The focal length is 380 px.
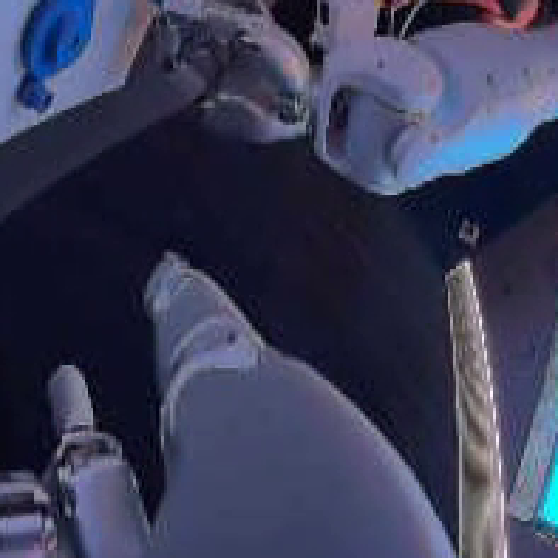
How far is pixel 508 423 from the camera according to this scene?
1700 mm

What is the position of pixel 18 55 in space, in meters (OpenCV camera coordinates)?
(-0.158, -0.133, 0.211)

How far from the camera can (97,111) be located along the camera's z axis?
39.9 cm

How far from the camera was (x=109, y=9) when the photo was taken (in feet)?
0.916

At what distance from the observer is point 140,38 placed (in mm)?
358

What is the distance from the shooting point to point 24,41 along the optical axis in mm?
207

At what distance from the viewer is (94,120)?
1.327 ft

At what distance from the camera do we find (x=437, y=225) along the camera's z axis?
2804 millimetres

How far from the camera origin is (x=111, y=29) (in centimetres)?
30.2

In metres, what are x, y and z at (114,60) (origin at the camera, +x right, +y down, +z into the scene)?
(-0.144, -0.178, 0.343)

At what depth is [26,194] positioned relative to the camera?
35.5 centimetres
